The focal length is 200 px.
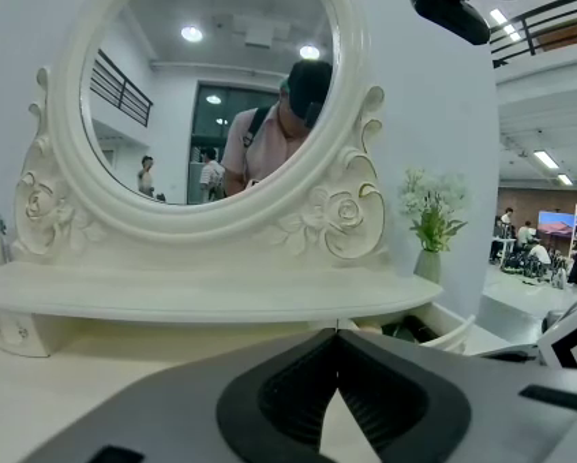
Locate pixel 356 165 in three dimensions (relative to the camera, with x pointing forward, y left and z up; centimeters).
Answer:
(31.8, -11.0, 11.0)

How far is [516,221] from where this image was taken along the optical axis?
324.3 centimetres

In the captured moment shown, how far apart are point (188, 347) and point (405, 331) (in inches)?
12.20

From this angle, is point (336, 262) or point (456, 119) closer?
point (336, 262)

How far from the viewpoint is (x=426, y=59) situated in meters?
0.342

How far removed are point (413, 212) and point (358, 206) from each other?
3.52 inches

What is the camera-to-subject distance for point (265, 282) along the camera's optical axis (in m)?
0.292

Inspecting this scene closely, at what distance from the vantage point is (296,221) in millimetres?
321

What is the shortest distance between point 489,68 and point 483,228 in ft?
2.049

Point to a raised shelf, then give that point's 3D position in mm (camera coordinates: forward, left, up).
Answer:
(175,290), at (250, 145, -73)

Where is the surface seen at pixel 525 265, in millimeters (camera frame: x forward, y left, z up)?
(2687, -5196, -822)

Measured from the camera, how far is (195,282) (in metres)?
0.284

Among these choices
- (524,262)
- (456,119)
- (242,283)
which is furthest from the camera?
(524,262)

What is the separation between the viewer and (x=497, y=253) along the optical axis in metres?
3.391

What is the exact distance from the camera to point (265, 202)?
294 mm

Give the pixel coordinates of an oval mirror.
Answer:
(208, 71)

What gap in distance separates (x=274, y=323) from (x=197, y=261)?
162 mm

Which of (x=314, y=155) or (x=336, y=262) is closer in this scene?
(x=314, y=155)

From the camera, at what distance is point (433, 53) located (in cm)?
34.3
